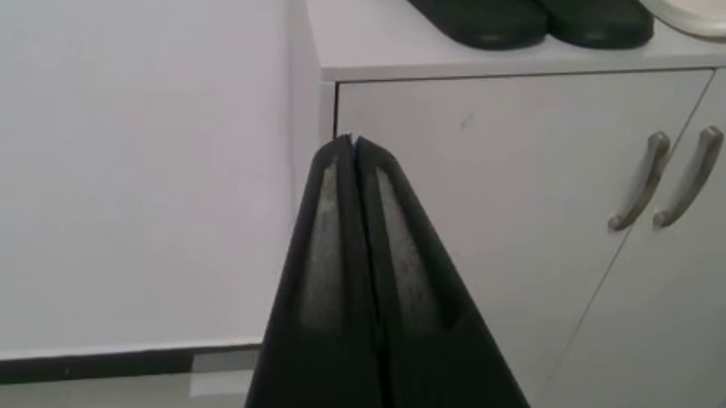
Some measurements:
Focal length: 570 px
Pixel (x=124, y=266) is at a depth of 71.6cm.
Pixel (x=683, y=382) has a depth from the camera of 63.7cm.
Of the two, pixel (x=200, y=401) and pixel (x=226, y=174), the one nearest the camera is pixel (x=226, y=174).
